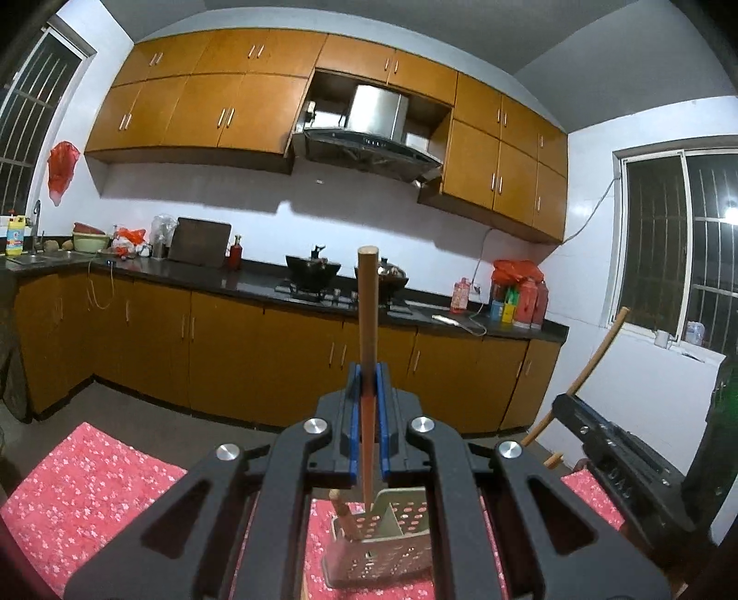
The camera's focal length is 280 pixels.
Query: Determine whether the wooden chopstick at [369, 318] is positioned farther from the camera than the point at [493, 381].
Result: nope
